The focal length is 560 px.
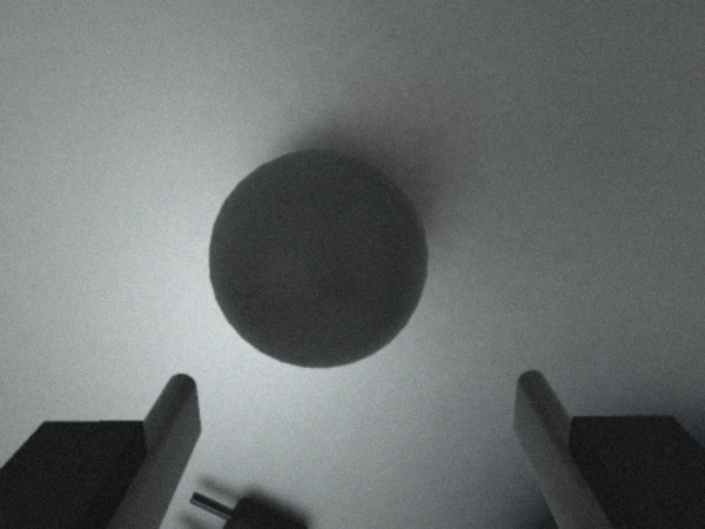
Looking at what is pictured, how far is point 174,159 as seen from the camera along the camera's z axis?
0.18 meters

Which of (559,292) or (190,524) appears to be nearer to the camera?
(559,292)

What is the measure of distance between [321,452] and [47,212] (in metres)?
0.13

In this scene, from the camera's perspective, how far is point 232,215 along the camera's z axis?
0.14 meters

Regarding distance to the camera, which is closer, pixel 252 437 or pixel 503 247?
pixel 503 247

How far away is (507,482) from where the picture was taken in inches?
8.52

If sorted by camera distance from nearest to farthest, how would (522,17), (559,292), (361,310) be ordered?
(361,310) < (522,17) < (559,292)

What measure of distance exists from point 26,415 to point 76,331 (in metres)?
0.04

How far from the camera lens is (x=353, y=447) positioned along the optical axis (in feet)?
0.70

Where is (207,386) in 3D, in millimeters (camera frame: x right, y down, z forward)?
(-54, 45, 207)

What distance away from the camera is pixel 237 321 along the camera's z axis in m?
0.14

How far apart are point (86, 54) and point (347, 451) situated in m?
0.17

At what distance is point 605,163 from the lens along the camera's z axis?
18.4 cm

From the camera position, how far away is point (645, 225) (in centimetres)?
18.9

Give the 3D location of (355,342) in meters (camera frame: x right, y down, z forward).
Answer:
(0.001, 0.020, 0.141)

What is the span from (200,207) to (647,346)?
0.17 m

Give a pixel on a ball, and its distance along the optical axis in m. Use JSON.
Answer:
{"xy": [318, 259], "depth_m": 0.130}

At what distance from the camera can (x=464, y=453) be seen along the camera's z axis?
0.21m
